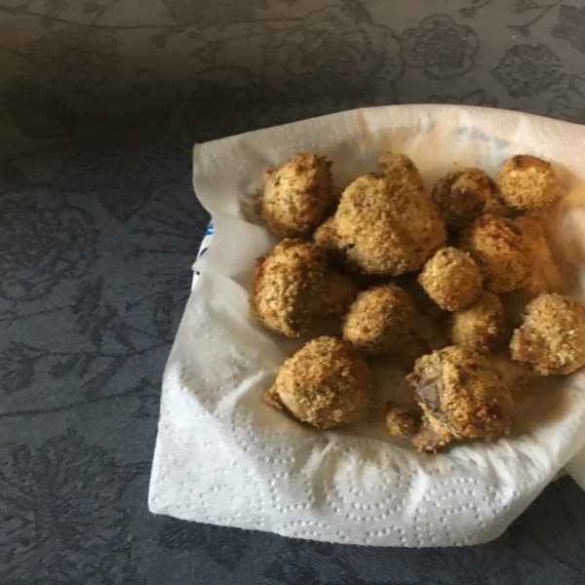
Input: Report the depth value at pixel column 220, row 372.
[a] 0.380 m
[b] 0.583 m
Output: [a]
Input: Depth to the breaded mushroom at column 324, row 384, please.
[a] 0.260 m
[b] 0.367 m
Output: [b]
Input: Report the depth value at pixel column 556, row 168.
[a] 0.425 m
[b] 0.281 m
[c] 0.972 m
[d] 0.642 m
Output: [a]
